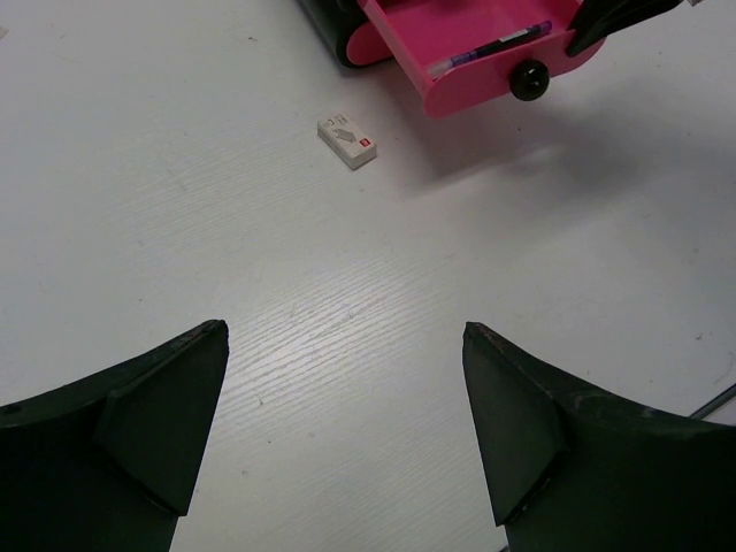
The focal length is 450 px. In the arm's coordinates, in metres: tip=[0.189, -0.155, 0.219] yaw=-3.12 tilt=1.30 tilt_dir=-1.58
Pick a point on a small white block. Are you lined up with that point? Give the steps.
Small white block: at (338, 131)
Going straight down, the gripper lands at: (328, 415)
Gap right in the image ≈ 0.001 m
Gap up in the image ≈ 0.254 m
Image right, in the arm's axes = (cos(yaw), sin(yaw)) = (cos(-3.12), sin(-3.12)) = (-1.000, -0.022)
Image up, in the arm's axes = (-sin(yaw), cos(yaw)) = (0.022, -1.000)
Move = gap right × image right + gap up × image up = 0.001 × (-1.000, -0.022) + 0.254 × (0.022, -1.000) = (0.005, -0.254) m
Goal = tip + move = (0.189, -0.155) + (0.005, -0.254) = (0.194, -0.409) m
Distance to move = √(0.005² + (-0.254)²) = 0.254 m
Lined up (within 0.02 m)? 0.254 ≥ 0.02, so no
